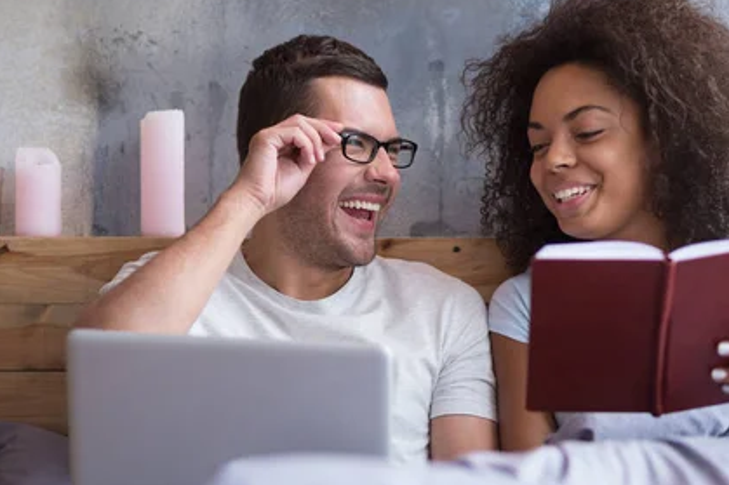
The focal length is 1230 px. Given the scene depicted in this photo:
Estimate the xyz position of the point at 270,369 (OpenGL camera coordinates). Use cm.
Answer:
(-10, -13, -127)

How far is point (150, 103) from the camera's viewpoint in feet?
7.83

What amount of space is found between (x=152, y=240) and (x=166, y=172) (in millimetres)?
135

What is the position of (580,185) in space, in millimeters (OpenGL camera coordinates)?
(345, 92, -1964)

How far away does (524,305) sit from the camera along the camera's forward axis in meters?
2.04

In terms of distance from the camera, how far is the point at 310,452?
1287mm

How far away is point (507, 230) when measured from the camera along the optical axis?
2.25m

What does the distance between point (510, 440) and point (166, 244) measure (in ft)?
2.36

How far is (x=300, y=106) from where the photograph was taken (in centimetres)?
213

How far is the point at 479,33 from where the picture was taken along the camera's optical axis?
2420 mm

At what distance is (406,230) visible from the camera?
7.98 ft

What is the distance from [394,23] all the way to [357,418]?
130 cm

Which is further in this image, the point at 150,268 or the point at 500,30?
the point at 500,30

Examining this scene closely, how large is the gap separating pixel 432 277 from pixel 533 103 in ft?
1.13

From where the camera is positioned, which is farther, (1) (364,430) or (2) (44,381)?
(2) (44,381)

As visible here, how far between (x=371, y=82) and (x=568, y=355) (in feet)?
2.65

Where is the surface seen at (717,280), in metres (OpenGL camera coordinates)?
(0.42, -0.05, -1.46)

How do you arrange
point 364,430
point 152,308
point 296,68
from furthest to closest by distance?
point 296,68 > point 152,308 > point 364,430

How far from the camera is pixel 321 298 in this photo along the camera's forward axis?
2.10 meters

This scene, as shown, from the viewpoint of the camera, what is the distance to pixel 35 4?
2.38 meters

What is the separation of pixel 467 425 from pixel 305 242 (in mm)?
408

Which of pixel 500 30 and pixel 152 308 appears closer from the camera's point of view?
pixel 152 308

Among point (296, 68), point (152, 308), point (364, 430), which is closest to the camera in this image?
point (364, 430)
